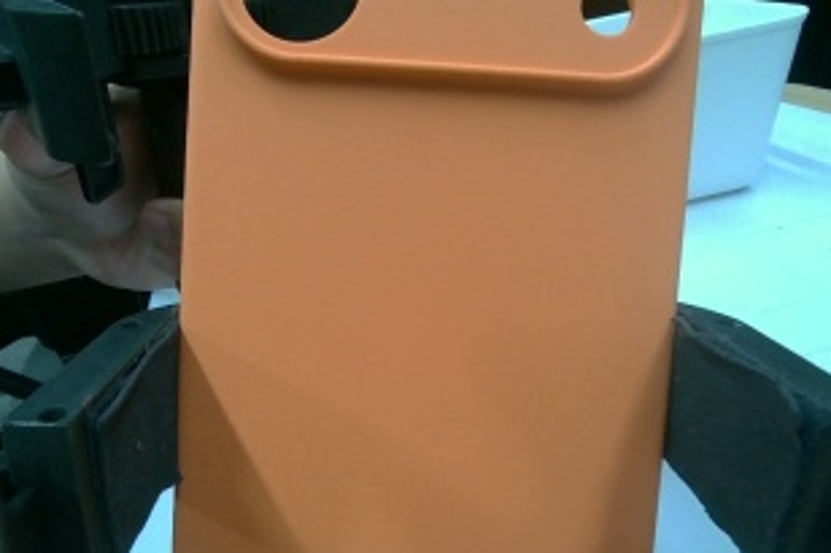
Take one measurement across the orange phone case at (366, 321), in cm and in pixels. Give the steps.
Physical size ≈ 6.5 cm
Endpoints: (181, 316), (669, 330)
Size in the image = √((669 - 181)² + (330 - 316)²) = 488 px
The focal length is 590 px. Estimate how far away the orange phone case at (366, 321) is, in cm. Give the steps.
Depth = focal length · physical size / size in the image = 590 · 6.5 / 488 = 7.9 cm
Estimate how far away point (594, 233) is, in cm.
7.5
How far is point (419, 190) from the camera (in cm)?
7.5
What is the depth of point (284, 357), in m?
0.078
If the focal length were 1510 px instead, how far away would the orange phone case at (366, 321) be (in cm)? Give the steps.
Depth = focal length · physical size / size in the image = 1510 · 6.5 / 488 = 20.1 cm
